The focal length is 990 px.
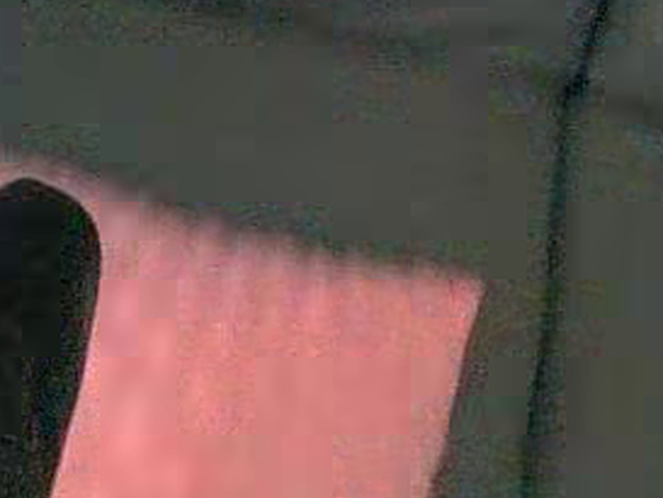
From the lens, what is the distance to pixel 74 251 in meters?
0.091

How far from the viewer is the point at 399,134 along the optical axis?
47.2cm

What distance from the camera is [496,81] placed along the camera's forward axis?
1.653ft

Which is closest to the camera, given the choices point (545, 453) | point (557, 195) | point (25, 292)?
point (25, 292)

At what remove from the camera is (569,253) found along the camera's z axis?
454mm

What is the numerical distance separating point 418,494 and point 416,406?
1.19 inches

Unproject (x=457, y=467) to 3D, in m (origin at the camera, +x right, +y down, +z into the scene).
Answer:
(0.041, 0.070, 0.326)

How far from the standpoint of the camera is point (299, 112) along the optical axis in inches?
18.34

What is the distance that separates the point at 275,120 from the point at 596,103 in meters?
0.183

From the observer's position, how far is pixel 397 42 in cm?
48.6

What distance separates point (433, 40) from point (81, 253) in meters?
0.415

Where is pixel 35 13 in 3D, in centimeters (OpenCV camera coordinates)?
(-14.4, -11.5, 46.9)

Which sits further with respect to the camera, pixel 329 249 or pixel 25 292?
pixel 329 249

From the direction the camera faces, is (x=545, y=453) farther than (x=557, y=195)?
No

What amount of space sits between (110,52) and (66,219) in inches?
15.42

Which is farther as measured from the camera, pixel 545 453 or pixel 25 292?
pixel 545 453

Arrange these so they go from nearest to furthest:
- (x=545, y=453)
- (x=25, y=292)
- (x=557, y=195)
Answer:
(x=25, y=292) < (x=545, y=453) < (x=557, y=195)

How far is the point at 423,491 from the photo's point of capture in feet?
1.022

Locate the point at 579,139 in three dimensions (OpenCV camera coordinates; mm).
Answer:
(128, -57, 504)

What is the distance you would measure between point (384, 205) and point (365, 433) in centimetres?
14.9

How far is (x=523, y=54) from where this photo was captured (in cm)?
49.9

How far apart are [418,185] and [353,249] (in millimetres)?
62

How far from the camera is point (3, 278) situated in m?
0.078
